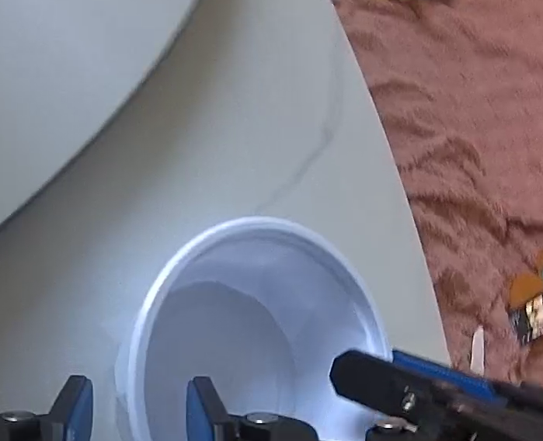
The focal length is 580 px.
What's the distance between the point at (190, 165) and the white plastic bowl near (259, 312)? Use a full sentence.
The distance separating the point at (190, 165) and the white plastic bowl near (259, 312) is roughly 73mm.

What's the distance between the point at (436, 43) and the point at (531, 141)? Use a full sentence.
The distance separating the point at (436, 43) and the point at (531, 141) is roughly 281mm.

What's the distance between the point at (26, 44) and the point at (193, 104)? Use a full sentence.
The distance separating the point at (26, 44) and the point at (193, 104) is roughly 85mm.

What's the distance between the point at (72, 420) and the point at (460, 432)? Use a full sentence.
The distance separating the point at (72, 420) and the point at (460, 432) is roughly 104mm.

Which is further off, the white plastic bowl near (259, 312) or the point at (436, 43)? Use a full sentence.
Comparing the white plastic bowl near (259, 312) with the point at (436, 43), the object at greater depth is the point at (436, 43).

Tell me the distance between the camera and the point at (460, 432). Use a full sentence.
From where the picture was taken, the point at (460, 432) is about 151mm away.

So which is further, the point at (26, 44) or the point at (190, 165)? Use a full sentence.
Comparing how far the point at (26, 44) and the point at (190, 165) are from the camera, the farther is the point at (190, 165).

